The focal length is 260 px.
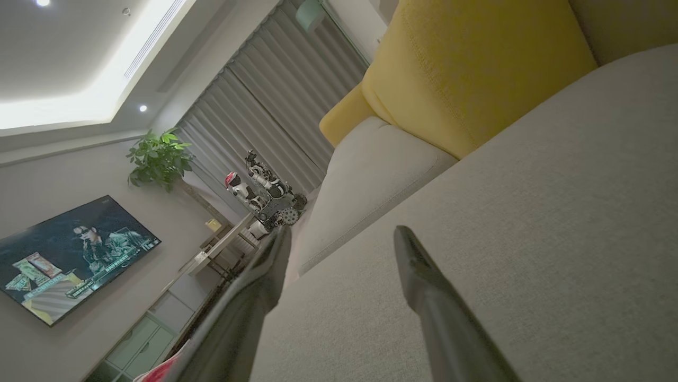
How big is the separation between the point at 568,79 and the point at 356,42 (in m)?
2.939

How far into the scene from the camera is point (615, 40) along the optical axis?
1.452ft

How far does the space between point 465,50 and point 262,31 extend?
3650mm

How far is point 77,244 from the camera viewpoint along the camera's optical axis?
213.1 centimetres

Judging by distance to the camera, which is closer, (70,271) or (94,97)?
(70,271)

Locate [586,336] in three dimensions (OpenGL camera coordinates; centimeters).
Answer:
(16.2, -8.2, -16.4)

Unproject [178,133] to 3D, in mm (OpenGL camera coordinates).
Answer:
(-2386, 1167, -3831)

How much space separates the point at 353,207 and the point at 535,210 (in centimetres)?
53.7

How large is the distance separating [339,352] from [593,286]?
0.802 ft

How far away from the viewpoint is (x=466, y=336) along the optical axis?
6.5 centimetres

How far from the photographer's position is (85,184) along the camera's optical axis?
8.352ft

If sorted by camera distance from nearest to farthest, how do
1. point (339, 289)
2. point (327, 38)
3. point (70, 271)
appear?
1. point (339, 289)
2. point (70, 271)
3. point (327, 38)

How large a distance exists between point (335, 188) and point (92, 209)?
8.813 feet

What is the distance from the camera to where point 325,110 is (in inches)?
141.46

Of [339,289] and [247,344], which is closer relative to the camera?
[247,344]

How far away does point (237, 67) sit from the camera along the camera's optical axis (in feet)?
11.367

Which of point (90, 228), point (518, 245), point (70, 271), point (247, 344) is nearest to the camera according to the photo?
point (247, 344)

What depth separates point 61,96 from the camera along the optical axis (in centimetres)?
233.5

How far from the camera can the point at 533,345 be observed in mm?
180

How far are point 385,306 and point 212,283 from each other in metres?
2.770

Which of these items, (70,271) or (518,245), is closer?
(518,245)

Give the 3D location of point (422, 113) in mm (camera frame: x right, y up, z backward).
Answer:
(228, 270, -714)

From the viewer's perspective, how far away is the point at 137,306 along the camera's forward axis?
2274 mm
